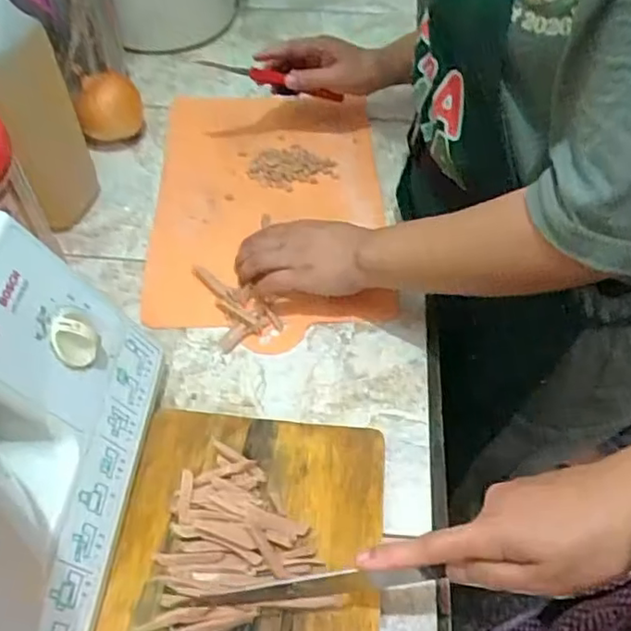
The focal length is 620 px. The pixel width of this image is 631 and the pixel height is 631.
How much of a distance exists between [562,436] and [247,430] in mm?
338

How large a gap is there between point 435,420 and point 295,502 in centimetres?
14.0

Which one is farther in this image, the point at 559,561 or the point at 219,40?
the point at 219,40

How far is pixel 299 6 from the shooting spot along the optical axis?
96.4 cm

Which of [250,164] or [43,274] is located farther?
[250,164]

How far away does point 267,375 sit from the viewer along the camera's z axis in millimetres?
540

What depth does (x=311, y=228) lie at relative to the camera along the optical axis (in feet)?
1.82

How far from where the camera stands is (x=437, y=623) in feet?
1.39

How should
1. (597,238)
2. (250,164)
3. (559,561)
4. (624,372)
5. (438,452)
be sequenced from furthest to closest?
(250,164) > (624,372) > (438,452) > (597,238) > (559,561)

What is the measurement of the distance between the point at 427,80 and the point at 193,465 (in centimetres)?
39.0

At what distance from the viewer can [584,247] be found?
1.212 feet

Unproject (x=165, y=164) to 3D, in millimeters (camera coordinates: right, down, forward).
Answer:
(-177, -178, 729)

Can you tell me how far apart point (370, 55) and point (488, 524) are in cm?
52.6

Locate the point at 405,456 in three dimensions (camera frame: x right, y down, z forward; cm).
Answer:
(7.2, 11.2, 49.4)

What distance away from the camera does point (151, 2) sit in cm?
98.6

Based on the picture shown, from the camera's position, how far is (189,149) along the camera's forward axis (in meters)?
0.74

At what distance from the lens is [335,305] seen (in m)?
0.57

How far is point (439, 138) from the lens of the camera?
0.52 metres

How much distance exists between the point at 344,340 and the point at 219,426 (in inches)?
5.51

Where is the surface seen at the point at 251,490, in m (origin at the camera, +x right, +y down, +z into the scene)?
(-0.047, 0.128, 0.453)

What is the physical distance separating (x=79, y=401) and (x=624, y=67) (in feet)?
1.28

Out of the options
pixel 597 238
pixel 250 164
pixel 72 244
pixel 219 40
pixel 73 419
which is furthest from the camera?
pixel 219 40

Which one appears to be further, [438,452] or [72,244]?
[72,244]
